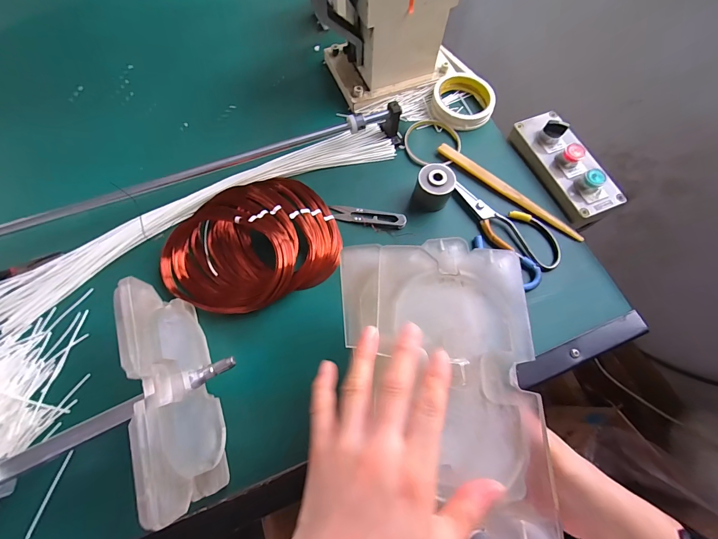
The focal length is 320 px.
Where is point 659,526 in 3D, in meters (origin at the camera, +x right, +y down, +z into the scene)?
(0.229, 0.196, 0.240)

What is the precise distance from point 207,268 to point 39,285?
19.9cm

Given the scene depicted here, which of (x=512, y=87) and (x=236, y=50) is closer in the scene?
(x=236, y=50)

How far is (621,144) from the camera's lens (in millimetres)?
805

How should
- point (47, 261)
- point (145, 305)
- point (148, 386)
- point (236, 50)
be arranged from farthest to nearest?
point (236, 50)
point (47, 261)
point (145, 305)
point (148, 386)

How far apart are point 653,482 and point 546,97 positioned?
1078 mm

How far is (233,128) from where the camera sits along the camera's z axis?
49.8 centimetres

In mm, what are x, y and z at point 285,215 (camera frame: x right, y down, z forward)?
(-93, -68, 399)

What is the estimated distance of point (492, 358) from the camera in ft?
0.74

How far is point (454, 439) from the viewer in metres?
0.22

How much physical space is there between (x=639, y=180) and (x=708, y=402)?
0.66m

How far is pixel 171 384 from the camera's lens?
28.0 centimetres

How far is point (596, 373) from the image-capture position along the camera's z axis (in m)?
1.03

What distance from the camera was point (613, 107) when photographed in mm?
793

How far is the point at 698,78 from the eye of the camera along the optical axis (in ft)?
1.86

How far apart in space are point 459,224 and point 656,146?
0.64 meters

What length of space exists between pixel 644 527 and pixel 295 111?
613mm

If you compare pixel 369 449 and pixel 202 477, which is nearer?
pixel 369 449

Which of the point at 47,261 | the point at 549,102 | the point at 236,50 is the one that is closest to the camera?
the point at 47,261

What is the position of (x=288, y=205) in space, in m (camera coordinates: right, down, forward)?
(-0.090, -0.082, 0.402)

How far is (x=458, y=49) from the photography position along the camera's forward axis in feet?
3.71

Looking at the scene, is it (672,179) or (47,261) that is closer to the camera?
(47,261)

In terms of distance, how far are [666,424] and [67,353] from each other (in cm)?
135.4
